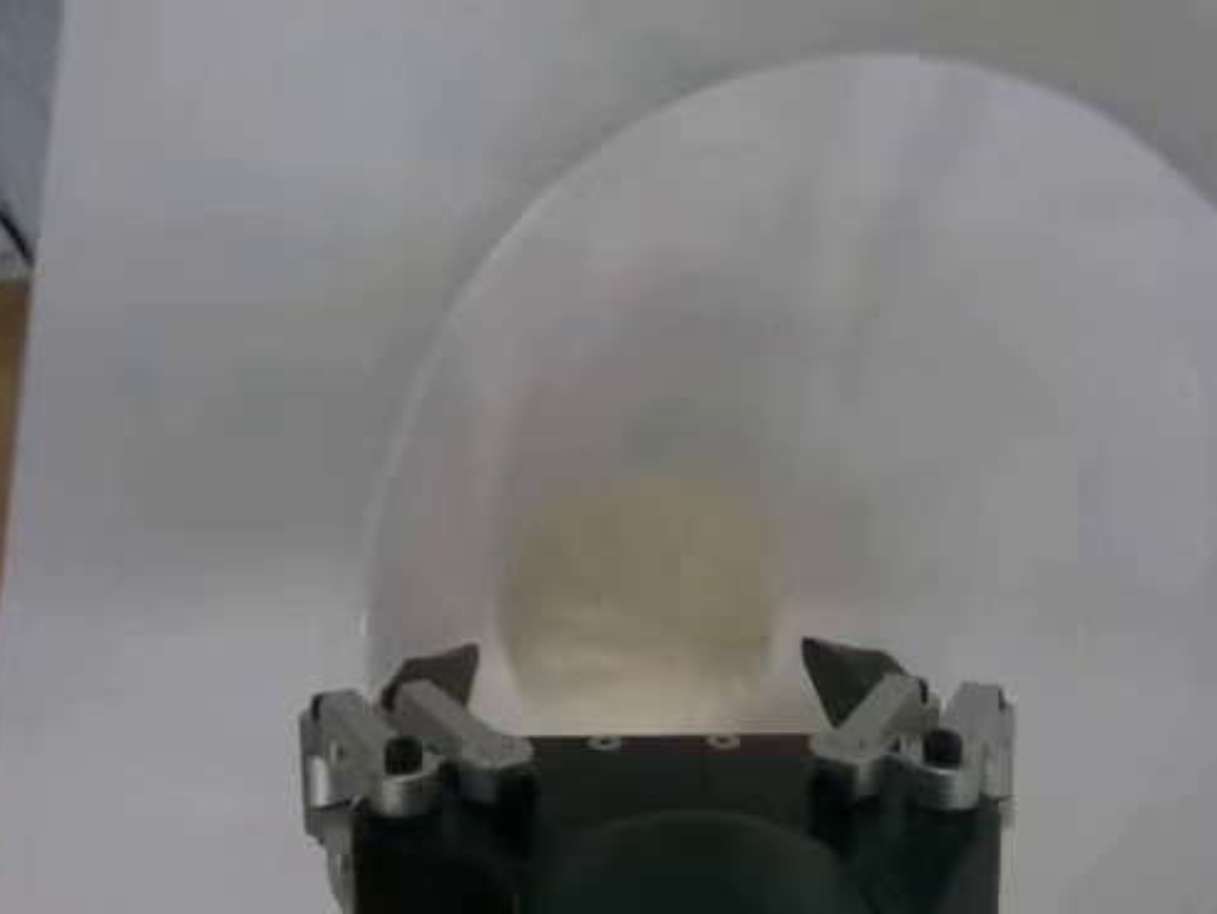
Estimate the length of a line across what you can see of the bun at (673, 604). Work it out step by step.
Physical size ≈ 8.5 cm
Edges: (500, 604), (773, 604)
Size in the image = 773 − 500 = 273 px
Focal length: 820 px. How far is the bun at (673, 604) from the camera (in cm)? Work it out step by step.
Depth = focal length × physical size ÷ size in the image = 820 × 8.5 ÷ 273 = 25.5 cm
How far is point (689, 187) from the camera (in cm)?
22.8
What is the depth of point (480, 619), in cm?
23.6
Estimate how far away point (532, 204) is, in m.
0.216
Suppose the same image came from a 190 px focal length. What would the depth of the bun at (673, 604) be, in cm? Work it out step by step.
Depth = focal length × physical size ÷ size in the image = 190 × 8.5 ÷ 273 = 5.9 cm
